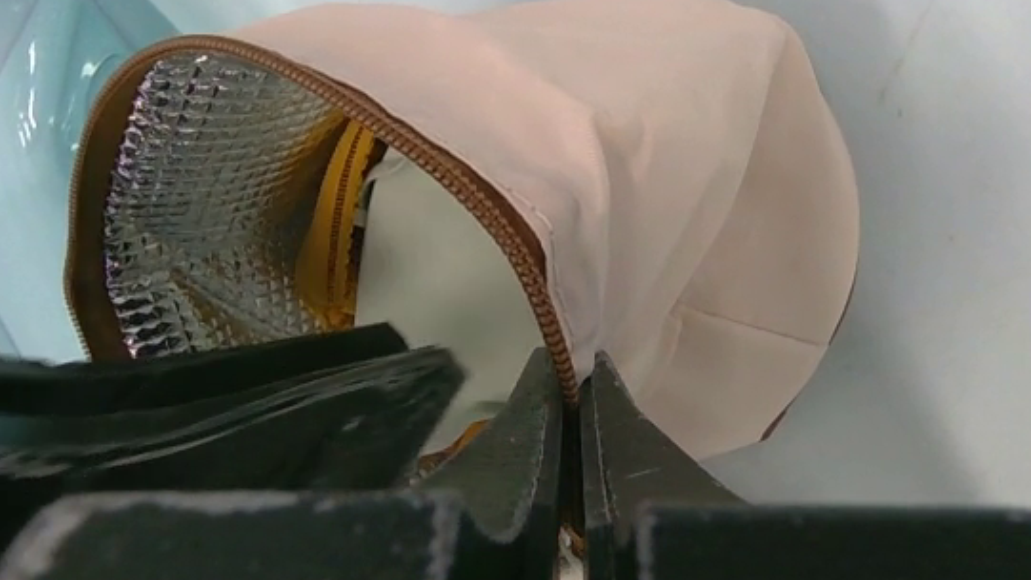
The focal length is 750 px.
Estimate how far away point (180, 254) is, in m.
0.19
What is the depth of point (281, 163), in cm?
19.5
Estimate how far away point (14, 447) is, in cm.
11.4
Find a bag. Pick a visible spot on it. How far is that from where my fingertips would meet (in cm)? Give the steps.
Where the fingertips would meet: at (575, 364), depth: about 14.9 cm
Bag: at (526, 172), depth: about 12.9 cm
Ahead = object depth - fingertip depth = 12.9 - 14.9 = -2.0 cm
Right of the fingertips: about -0.8 cm
Down from the fingertips: about -3.5 cm
Distance = sqrt(ahead^2 + right^2 + down^2) = sqrt((-2.0)^2 + (-0.8)^2 + (-3.5)^2) = 4.1 cm
